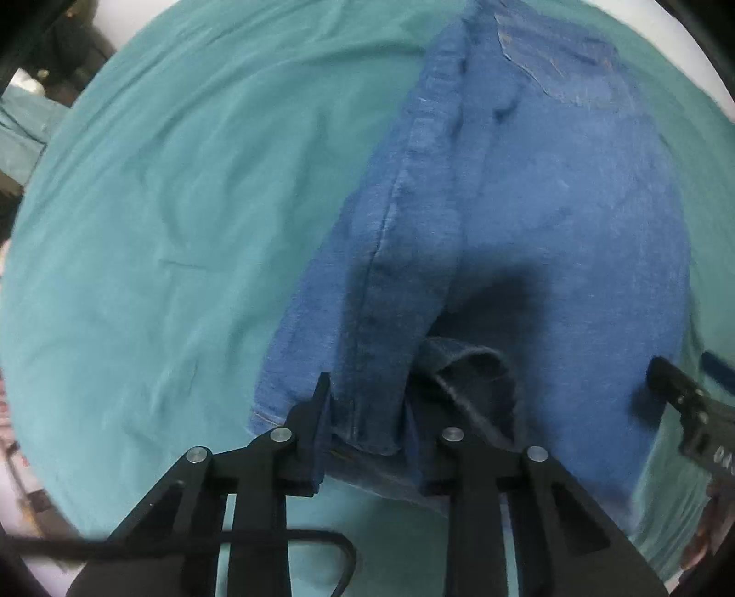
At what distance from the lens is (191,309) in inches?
5.35

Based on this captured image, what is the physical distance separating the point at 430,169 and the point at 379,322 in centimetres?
6.8

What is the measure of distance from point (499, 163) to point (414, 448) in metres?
0.15

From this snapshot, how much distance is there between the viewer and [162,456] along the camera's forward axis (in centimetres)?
12.3

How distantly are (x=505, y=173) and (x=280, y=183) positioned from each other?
12.7 cm

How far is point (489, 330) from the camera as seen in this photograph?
0.12 m

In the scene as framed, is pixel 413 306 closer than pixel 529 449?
No

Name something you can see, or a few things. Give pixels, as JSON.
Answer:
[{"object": "teal cloth", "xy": [184, 193]}]

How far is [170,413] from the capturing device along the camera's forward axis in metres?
0.13

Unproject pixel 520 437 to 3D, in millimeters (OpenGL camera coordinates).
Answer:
(71, -61, -105)

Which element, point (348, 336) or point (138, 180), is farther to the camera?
point (138, 180)

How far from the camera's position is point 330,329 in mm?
113

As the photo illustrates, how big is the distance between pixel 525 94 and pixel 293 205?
0.19 metres

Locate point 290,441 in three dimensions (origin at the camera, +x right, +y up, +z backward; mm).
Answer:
(-22, -39, -72)

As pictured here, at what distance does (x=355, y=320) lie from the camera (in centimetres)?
9.6

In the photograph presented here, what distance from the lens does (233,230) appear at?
14.0 cm

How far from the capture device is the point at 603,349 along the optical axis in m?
0.10
